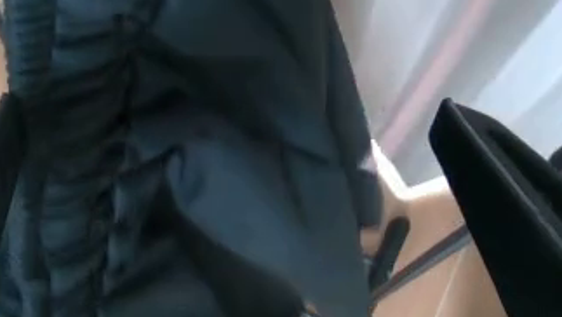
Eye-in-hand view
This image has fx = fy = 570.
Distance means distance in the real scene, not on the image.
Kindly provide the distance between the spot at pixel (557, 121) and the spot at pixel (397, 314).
499 mm.
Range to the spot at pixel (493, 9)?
808 mm.
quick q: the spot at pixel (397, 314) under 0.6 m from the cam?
No.
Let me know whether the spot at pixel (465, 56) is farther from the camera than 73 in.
No.
